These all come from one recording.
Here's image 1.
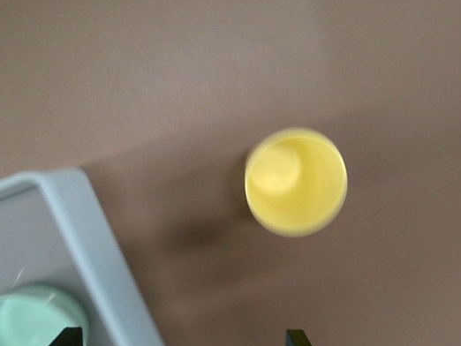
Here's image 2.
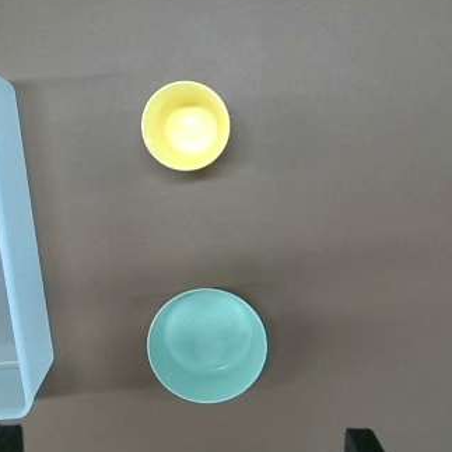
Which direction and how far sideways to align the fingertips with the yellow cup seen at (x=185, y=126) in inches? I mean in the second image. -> 1.0 in to the left
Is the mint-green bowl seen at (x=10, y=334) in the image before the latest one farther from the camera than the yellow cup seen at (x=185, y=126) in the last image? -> No
